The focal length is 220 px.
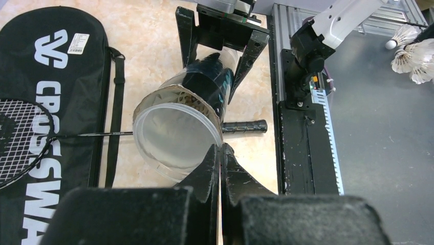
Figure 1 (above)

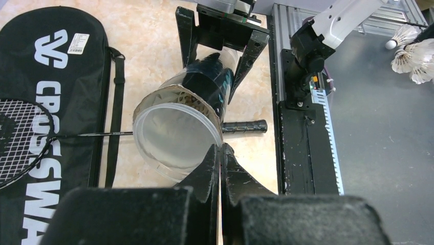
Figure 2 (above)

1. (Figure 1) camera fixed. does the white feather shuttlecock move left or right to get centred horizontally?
Left.
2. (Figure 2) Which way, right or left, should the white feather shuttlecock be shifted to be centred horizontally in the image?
Left.
